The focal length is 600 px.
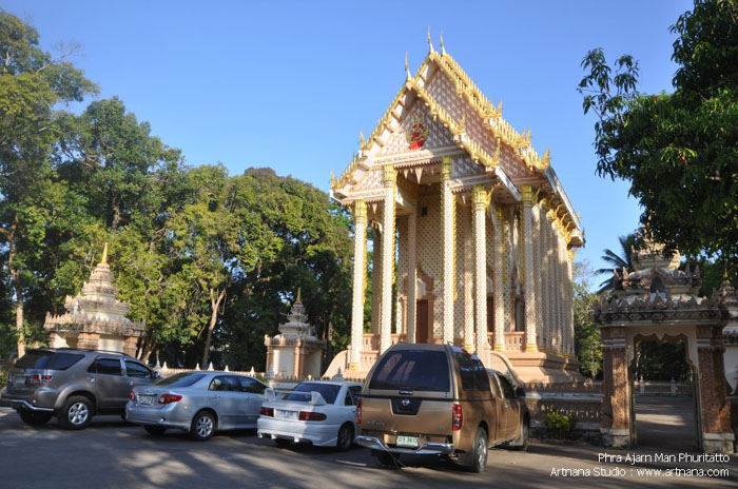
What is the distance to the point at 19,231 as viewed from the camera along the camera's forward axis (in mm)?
33438

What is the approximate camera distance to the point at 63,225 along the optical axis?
106ft

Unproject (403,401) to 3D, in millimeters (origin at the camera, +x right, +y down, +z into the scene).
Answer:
(493, 2254, 8602)

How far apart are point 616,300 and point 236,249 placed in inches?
953

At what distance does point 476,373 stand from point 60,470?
19.7 feet

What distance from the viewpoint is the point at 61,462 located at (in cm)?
853

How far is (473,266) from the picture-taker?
22.6 metres

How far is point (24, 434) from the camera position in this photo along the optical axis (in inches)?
441

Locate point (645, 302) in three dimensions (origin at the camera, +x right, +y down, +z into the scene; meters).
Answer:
(6.00, 1.27, 12.95)

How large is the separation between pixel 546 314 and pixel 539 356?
4.64 meters

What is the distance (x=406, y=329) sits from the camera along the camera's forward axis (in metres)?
23.9

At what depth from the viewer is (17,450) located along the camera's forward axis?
9.39 m

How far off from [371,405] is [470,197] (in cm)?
1466

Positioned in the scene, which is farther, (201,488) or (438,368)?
(438,368)

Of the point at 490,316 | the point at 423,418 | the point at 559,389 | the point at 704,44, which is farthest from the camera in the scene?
the point at 490,316

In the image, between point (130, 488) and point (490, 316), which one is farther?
point (490, 316)

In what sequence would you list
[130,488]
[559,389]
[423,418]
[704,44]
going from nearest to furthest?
[130,488], [423,418], [704,44], [559,389]

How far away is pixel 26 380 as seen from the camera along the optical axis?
1182 cm

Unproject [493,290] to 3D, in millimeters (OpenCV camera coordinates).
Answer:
(4842, 1777, 23156)

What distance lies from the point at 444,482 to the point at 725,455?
673cm

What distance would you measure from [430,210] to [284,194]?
42.9ft

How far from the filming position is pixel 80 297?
20484 mm

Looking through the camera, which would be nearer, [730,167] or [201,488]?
[201,488]
